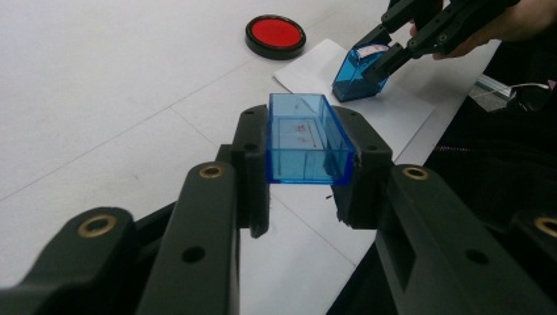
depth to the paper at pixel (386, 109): 28.9 cm.
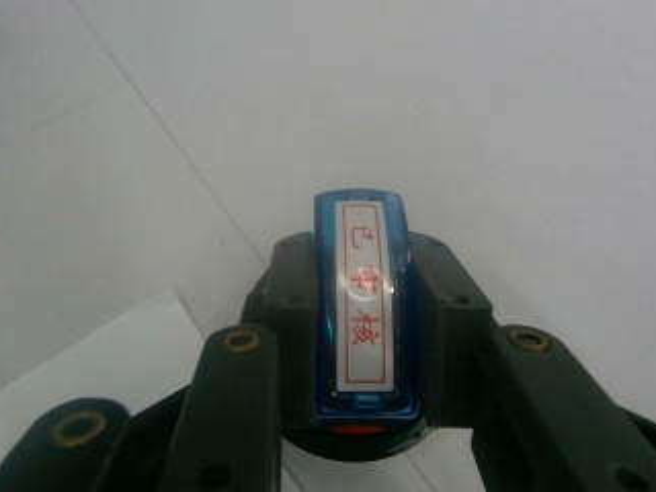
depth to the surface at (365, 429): 10.7 cm.
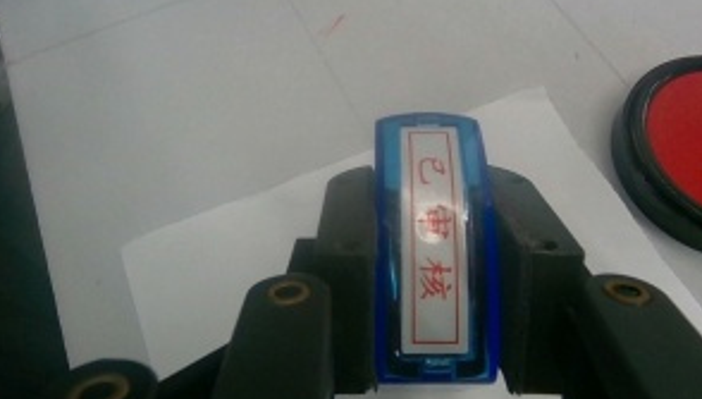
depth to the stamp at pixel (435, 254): 7.3 cm.
